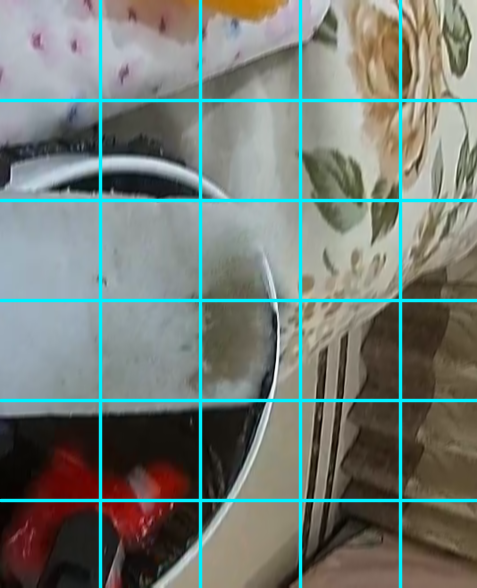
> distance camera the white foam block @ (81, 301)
~10.7 centimetres
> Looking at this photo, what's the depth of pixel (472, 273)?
~142.4 centimetres
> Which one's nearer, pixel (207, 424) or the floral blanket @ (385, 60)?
pixel (207, 424)
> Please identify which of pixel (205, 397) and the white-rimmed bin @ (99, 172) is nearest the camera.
pixel (205, 397)
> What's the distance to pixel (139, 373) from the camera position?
~11.0 centimetres
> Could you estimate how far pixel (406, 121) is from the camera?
~40.3 centimetres
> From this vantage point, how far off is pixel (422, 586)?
~150.5 centimetres
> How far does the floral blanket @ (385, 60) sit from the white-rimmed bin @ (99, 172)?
~29.5 centimetres
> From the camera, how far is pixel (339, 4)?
~34.5 centimetres
